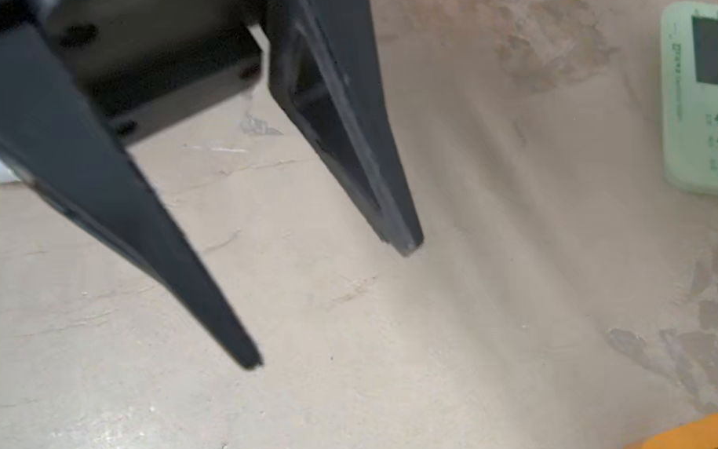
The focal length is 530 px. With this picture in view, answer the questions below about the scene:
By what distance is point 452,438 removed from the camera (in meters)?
0.248

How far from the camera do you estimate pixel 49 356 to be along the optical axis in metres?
0.296

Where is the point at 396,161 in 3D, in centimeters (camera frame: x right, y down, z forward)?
(1.2, -1.7, 14.9)

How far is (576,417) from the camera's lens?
24.2 centimetres

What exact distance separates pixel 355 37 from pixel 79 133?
0.222ft

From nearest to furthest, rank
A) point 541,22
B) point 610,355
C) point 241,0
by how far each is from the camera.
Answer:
point 241,0
point 610,355
point 541,22

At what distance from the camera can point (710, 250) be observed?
267 millimetres

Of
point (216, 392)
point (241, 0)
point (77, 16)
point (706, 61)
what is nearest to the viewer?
point (77, 16)

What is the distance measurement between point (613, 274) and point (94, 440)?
0.270m

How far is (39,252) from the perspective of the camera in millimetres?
325

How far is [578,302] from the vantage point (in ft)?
0.872

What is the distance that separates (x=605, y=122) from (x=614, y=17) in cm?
8.8

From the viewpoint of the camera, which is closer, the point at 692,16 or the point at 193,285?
the point at 193,285

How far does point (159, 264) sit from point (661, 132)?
11.74 inches

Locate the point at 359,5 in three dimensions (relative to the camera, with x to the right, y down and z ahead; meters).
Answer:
(0.001, -0.055, 0.145)

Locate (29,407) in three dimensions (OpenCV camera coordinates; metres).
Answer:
(-0.156, 0.083, 0.286)

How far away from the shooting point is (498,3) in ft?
1.206

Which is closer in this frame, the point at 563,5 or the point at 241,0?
the point at 241,0

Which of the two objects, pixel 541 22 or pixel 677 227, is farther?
pixel 541 22

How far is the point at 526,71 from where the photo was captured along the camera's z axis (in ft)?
1.108

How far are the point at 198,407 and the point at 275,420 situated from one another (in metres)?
0.038

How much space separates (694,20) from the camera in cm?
31.2

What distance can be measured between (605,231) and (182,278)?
0.776 feet
